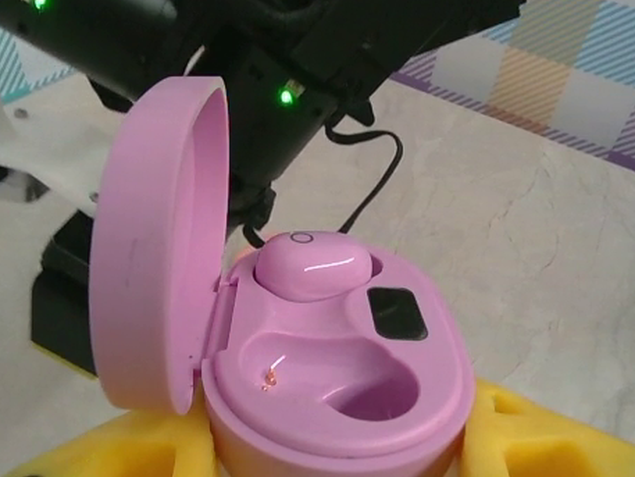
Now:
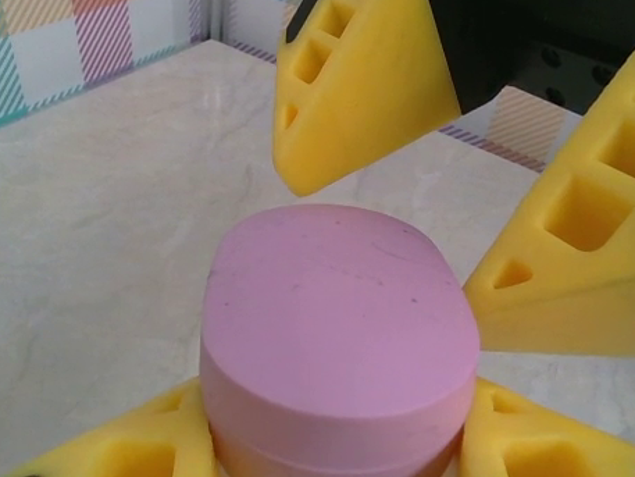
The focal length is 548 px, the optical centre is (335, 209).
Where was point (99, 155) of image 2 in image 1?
[100, 129]
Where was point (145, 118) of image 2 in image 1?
hidden
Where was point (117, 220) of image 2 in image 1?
hidden
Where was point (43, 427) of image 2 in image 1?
[51, 389]
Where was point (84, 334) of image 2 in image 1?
hidden
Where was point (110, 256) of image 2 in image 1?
hidden
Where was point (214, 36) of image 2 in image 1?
hidden
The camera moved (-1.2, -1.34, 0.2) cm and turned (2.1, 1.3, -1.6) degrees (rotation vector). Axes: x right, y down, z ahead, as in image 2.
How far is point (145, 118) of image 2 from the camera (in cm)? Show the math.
In image 1: hidden, so can't triangulate
Depth by eye: about 65.5 cm
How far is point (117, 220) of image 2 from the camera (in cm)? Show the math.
In image 1: hidden, so can't triangulate
Depth by eye: about 51.4 cm
